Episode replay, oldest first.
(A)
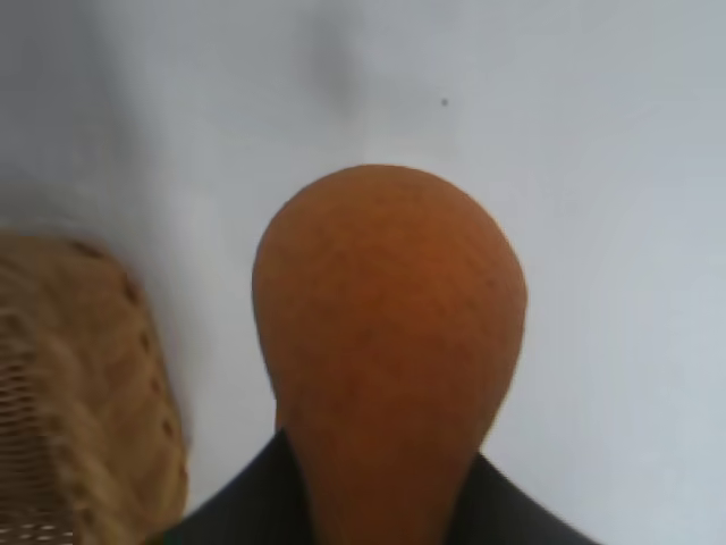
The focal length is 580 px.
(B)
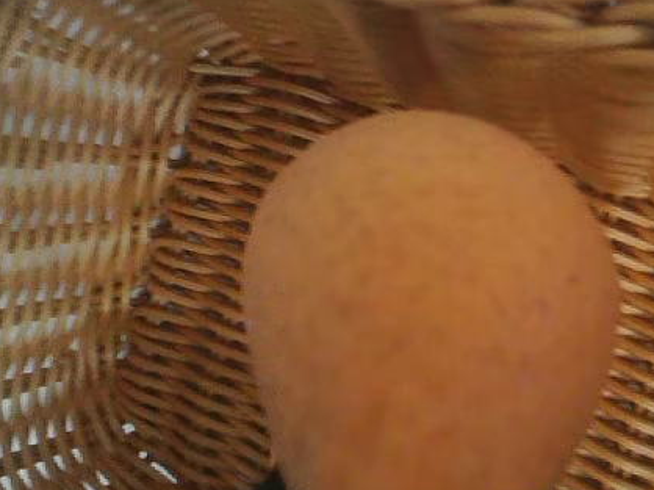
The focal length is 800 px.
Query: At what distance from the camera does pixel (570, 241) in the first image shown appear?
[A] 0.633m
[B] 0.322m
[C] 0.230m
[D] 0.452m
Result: [C]
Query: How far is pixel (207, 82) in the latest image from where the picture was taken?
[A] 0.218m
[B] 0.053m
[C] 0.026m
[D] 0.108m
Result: [A]
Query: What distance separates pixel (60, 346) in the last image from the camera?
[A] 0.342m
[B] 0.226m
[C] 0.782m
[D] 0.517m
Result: [B]
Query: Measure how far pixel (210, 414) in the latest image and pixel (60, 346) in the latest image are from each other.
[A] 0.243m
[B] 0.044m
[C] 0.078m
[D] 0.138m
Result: [B]
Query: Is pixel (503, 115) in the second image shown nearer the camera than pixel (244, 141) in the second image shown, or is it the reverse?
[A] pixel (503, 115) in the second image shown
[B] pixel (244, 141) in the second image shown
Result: [A]
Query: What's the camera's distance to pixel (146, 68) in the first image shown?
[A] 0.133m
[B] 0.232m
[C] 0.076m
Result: [B]
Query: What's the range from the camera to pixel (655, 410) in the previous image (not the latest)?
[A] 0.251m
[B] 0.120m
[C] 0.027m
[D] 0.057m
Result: [A]
